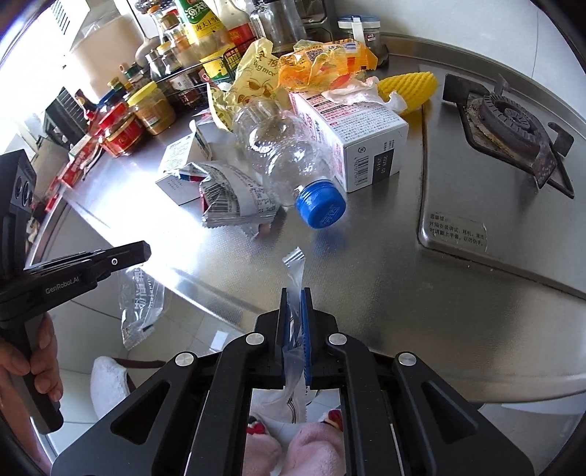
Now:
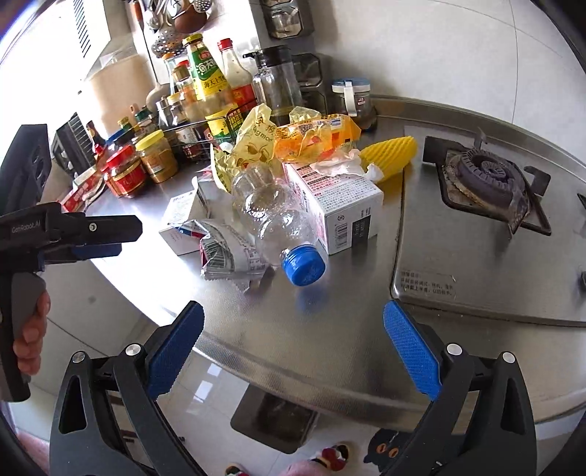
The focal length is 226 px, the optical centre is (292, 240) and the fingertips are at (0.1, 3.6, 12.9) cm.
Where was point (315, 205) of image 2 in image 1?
[331, 135]
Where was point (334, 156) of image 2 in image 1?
[350, 83]
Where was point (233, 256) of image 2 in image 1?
[238, 198]
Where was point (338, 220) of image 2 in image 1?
[359, 152]
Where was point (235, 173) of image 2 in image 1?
[236, 110]
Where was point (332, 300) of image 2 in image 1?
[353, 244]
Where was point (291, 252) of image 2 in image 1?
[305, 189]
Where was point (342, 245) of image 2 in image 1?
[362, 182]
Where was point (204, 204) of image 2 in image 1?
[205, 147]
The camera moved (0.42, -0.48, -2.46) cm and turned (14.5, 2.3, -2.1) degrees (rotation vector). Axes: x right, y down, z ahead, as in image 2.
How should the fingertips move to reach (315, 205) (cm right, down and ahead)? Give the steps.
Match in image 1: (331, 135)
Lens distortion: small
Corrected for the turn = (331, 135) rotated by (-14.5, -2.3, 2.1) degrees = (322, 200)
Parallax in x = 322 - 315 = 7 px, too small to triangulate
Estimated depth ~ 18.5 cm
Right of the camera = (x - centre x) * depth / focal length = (315 - 292) * 18.5 / 226 = 1.9 cm
Down from the camera = (y - centre y) * depth / focal length = (205 - 240) * 18.5 / 226 = -2.9 cm
From the fingertips = (right, down, depth) - fingertips = (1.9, -2.9, 18.5) - (0.1, 3.6, 12.9) = (1.8, -6.5, 5.6) cm
Is that point where the fingertips would close? no
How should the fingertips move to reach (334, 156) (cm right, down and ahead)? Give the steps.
Match in image 1: (350, 83)
Lens distortion: too large to triangulate
Estimated depth ~ 19.4 cm
Right of the camera ~ 3.9 cm
Down from the camera ~ -7.7 cm
From the fingertips = (right, down, depth) - fingertips = (3.9, -7.7, 19.4) - (0.1, 3.6, 12.9) = (3.8, -11.3, 6.5) cm
Is that point where the fingertips would close? no
